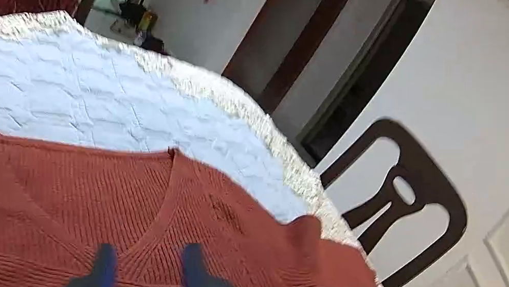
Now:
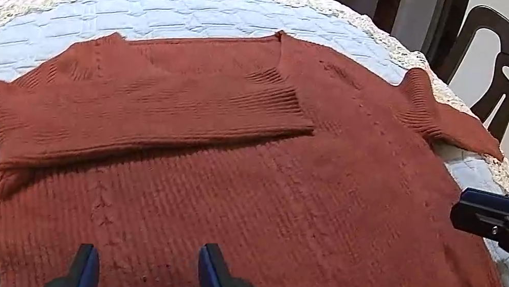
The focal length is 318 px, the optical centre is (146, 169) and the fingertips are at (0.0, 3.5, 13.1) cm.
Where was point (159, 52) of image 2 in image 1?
[32, 164]
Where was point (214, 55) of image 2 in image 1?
[94, 180]
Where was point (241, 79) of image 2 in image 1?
[117, 235]
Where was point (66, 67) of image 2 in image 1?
out of view
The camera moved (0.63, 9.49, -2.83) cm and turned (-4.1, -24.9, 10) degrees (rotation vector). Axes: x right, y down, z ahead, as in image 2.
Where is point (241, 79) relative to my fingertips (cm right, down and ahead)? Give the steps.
Match in image 1: (117, 235)
Lens distortion: small
With the camera's turn undone = (117, 235) rotated by (4.1, 24.9, -10) degrees = (270, 206)
Parallax in y = 206 - 79 = 127 px
Pixels from centre = 206 - 169 = 37 px
Depth = (focal length × move down - pixels from centre × move ahead) / parallax = (318 × 9.49 - 37 × (-2.83)) / 127 = (3017.82 - (-104.71)) / 127 = 3122.53 / 127 = 24.6 cm
Right of the camera ≈ 7.8 cm
Down from the camera ≈ -7.4 cm
Offset = (right, down, depth) - fingertips = (7.8, -7.4, 24.6) - (0.0, 3.5, 13.1) = (7.8, -10.9, 11.5) cm
Would closing now pinch that exact spot? no
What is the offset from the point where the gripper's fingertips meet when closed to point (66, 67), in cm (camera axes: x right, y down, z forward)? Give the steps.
Match in image 1: out of view, so can't triangulate
Depth by eye ≈ 26.0 cm
Right of the camera ≈ -7.0 cm
Down from the camera ≈ -8.9 cm
Offset = (right, down, depth) - fingertips = (-7.0, -8.9, 26.0) - (0.0, 3.5, 13.1) = (-7.0, -12.4, 12.9) cm
Would closing now pinch that exact spot? no
